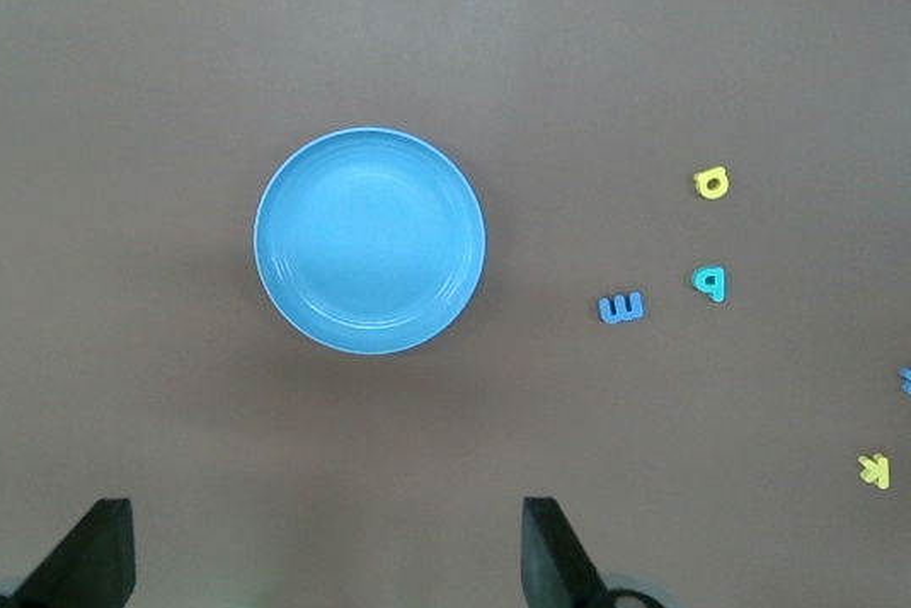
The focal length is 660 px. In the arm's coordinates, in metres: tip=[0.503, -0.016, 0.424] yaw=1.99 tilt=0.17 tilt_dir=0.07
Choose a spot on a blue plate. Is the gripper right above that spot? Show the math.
Blue plate: at (368, 239)
Where the gripper would land: (387, 214)
Error right in the image ≈ -0.016 m
Error up in the image ≈ -0.022 m
Image right, in the arm's axes = (cos(yaw), sin(yaw)) = (cos(1.99), sin(1.99)) = (-0.407, 0.913)
Image up, in the arm's axes = (-sin(yaw), cos(yaw)) = (-0.913, -0.407)
Move = error right × image right + error up × image up = -0.016 × (-0.407, 0.913) + (-0.022) × (-0.913, -0.407) = (0.027, -0.006) m
Goal = tip + move = (0.503, -0.016) + (0.027, -0.006) = (0.530, -0.022) m
Distance to move = √(0.027² + (-0.006)²) = 0.028 m
Lined up (within 0.02 m)? 0.028 ≥ 0.02, so no
